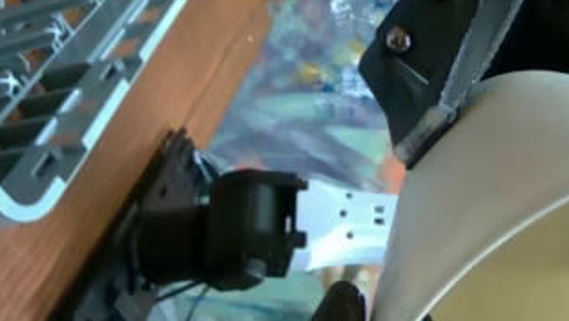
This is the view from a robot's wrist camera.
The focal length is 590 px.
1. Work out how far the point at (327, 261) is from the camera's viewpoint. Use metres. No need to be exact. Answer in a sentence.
The distance from the camera to the point at (327, 261) is 0.46m.
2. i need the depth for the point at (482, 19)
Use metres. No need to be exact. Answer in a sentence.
Along the camera's viewing axis, the point at (482, 19) is 0.13m out.
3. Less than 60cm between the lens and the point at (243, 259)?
yes
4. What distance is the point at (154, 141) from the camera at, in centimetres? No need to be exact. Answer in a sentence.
Seen from the camera, the point at (154, 141) lies at a depth of 62cm.
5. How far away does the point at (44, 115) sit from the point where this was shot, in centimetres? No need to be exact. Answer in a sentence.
The point at (44, 115) sits 43cm from the camera.
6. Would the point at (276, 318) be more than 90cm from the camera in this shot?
yes
